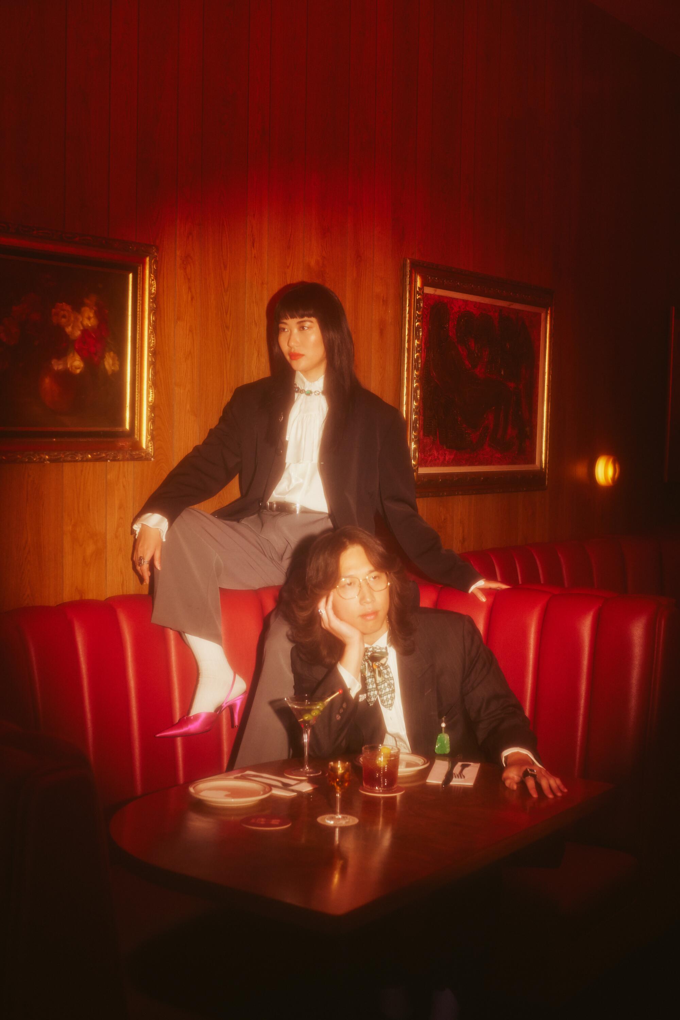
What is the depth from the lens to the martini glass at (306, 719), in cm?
210.5
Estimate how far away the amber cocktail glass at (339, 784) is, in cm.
193.0
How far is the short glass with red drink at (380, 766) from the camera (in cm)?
198.5
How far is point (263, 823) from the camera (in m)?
1.80
